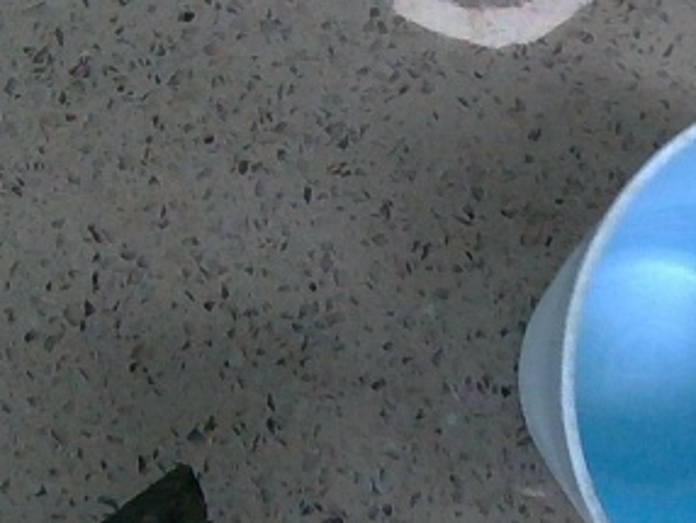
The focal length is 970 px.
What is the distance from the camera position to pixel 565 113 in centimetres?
20.7

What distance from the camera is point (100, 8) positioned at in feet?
0.68

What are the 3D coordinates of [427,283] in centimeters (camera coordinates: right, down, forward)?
(1.6, 0.5, 20.0)

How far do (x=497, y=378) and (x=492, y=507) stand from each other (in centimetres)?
2.6

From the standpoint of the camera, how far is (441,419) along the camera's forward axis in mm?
196

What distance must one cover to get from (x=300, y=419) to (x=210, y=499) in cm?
2.3

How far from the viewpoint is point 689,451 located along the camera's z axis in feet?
0.63

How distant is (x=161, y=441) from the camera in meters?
0.19

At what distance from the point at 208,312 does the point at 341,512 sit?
0.05 metres

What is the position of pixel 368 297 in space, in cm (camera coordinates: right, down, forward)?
(0.5, 0.8, 19.9)

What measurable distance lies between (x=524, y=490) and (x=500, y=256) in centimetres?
4.9

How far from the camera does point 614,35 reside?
0.21m

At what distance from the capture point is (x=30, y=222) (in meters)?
0.20

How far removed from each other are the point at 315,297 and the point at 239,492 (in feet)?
0.13

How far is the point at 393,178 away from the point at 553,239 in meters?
0.04

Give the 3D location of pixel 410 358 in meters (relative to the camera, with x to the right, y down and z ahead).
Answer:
(0.013, 0.020, 0.198)

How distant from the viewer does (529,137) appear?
0.20 m

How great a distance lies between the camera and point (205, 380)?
0.642 ft
